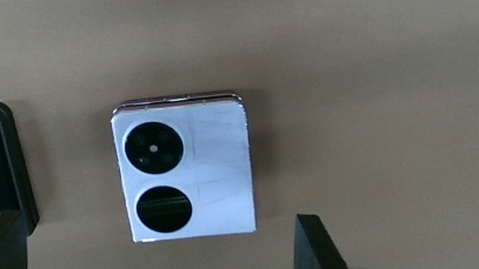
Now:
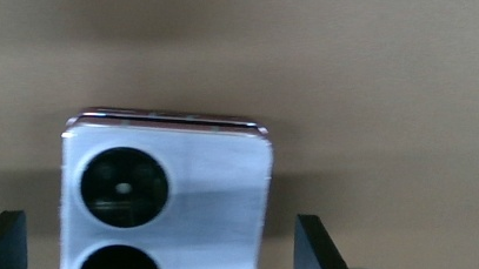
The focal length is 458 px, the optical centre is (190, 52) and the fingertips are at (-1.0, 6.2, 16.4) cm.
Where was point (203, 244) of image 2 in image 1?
[213, 178]
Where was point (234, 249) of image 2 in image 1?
[235, 179]
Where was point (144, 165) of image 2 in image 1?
[163, 131]
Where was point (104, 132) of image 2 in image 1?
[134, 114]
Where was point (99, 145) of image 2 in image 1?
[133, 123]
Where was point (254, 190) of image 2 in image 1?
[239, 137]
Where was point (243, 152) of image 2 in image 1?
[225, 113]
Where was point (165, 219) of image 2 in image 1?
[184, 164]
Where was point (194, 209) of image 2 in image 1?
[202, 155]
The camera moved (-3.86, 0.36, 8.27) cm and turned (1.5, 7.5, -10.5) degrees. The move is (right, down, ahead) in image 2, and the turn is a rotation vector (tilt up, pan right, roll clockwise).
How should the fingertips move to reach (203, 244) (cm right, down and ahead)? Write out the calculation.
In image 1: (213, 178)
Lens distortion: small
With the camera's turn undone = (213, 178) rotated by (-1.5, -7.5, 10.5) degrees = (128, 188)
Parallax in x = 128 - 203 = -75 px
Pixels from centre = 128 - 190 = -62 px
Depth = (focal length * move right - pixels from centre * move ahead) / parallax = (458 * (-3.86) - (-62) * 8.27) / (-75) = (-1767.88 - (-512.74)) / (-75) = -1255.14 / (-75) = 16.7 cm
Right of the camera = (x - centre x) * depth / focal length = (203 - 190) * 16.7 / 458 = 0.5 cm
Down from the camera = (y - centre y) * depth / focal length = (244 - 52) * 16.7 / 458 = 7.0 cm
Offset = (right, down, depth) - fingertips = (0.5, 7.0, 16.7) - (-1.0, 6.2, 16.4) = (1.5, 0.8, 0.3) cm
Would the fingertips close on that exact spot? yes
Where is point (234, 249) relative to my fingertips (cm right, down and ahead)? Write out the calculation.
In image 1: (235, 179)
Lens distortion: small
With the camera's turn undone = (235, 179) rotated by (-1.5, -7.5, 10.5) degrees = (150, 192)
Parallax in x = 150 - 234 = -84 px
Pixels from centre = 150 - 190 = -40 px
Depth = (focal length * move right - pixels from centre * move ahead) / parallax = (458 * (-3.86) - (-40) * 8.27) / (-84) = (-1767.88 - (-330.8)) / (-84) = -1437.08 / (-84) = 17.1 cm
Right of the camera = (x - centre x) * depth / focal length = (234 - 190) * 17.1 / 458 = 1.6 cm
Down from the camera = (y - centre y) * depth / focal length = (249 - 52) * 17.1 / 458 = 7.4 cm
Offset = (right, down, depth) - fingertips = (1.6, 7.4, 17.1) - (-1.0, 6.2, 16.4) = (2.6, 1.2, 0.7) cm
Would the fingertips close on that exact spot? maybe
